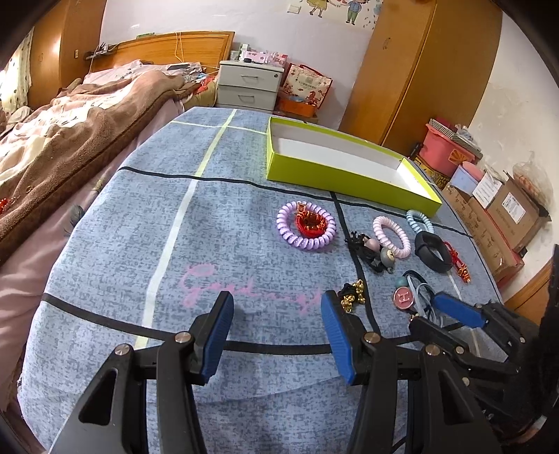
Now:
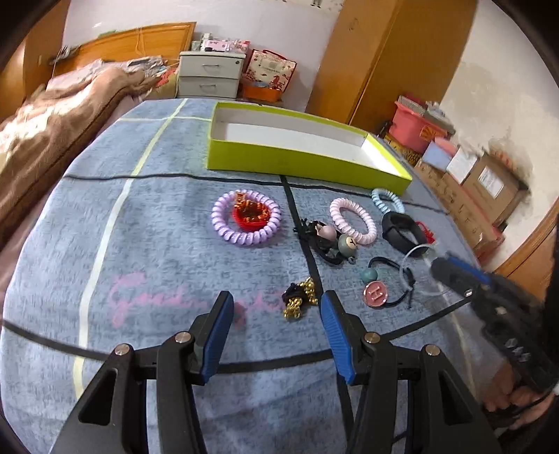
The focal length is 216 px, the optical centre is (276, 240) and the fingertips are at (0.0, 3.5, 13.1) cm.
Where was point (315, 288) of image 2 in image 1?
[364, 289]
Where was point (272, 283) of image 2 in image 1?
[328, 283]
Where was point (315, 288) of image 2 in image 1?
[363, 290]
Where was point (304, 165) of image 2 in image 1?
[350, 184]
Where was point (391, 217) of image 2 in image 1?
[422, 235]
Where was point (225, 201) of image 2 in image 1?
[289, 210]
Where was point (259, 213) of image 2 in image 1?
[318, 223]
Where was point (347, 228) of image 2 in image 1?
[387, 243]
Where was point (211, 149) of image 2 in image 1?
[272, 162]
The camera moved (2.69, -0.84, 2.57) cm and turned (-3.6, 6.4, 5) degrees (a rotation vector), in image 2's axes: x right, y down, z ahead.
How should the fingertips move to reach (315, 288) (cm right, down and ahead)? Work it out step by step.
Same point in image 1: (364, 289)
Lens distortion: too large to triangulate
Estimated depth ≈ 14.3 cm
Right of the camera ≈ 2.7 cm
Down from the camera ≈ 3.3 cm
Offset = (right, down, depth) - fingertips = (2.7, 3.3, 14.3) - (0.0, 3.5, 13.1) = (2.7, -0.2, 1.2) cm
Between the fingers? maybe
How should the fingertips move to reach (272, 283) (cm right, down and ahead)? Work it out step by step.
Same point in image 1: (328, 283)
Lens distortion: small
With the camera's turn undone = (328, 283) rotated by (3.6, -6.4, -5) degrees = (306, 265)
Shift in x = 306 - 272 = 34 px
Pixels from centre = 306 - 276 = 30 px
Depth = (focal length × move right - pixels from centre × move ahead) / shift = (216 × 2.69 - 30 × 2.57) / 34 = (581.04 - 77.1) / 34 = 503.94 / 34 = 14.8 cm
Right of the camera = (x - centre x) × depth / focal length = (272 - 276) × 14.8 / 216 = -0.3 cm
Down from the camera = (y - centre y) × depth / focal length = (283 - 240) × 14.8 / 216 = 2.9 cm
Offset = (right, down, depth) - fingertips = (-0.3, 2.9, 14.8) - (0.0, 3.5, 13.1) = (-0.3, -0.6, 1.7) cm
Between the fingers? no
